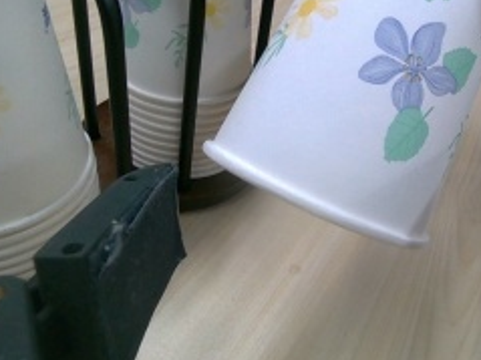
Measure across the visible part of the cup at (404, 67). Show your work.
Actual span ≈ 5.4 cm
Opposite edges: (280, 25), (476, 92)
Apparent span = √((476 − 280)² + (92 − 25)²) = 207 px
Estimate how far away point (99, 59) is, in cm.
33.0
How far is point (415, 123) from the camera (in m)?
0.102
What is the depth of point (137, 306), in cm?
7.6
